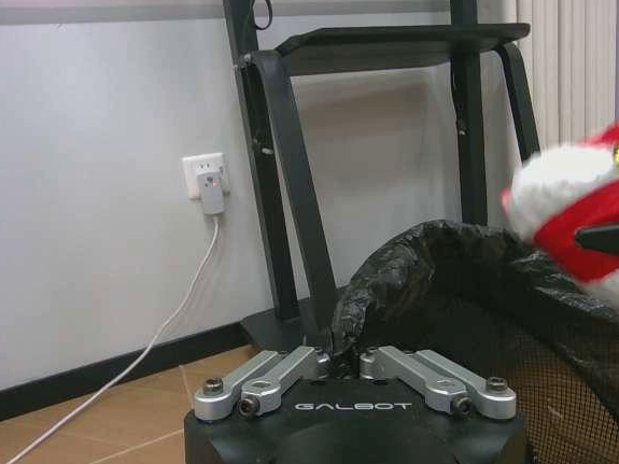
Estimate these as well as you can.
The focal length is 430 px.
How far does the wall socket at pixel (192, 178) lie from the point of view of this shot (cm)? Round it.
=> 87 centimeters
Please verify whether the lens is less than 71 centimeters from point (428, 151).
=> no
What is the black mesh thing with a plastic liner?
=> It is a mesh trash bin lined with a black bag.
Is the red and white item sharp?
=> No, the red and white item looks blurry.
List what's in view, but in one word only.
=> Bin
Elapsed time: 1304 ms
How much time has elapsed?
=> 1304 ms
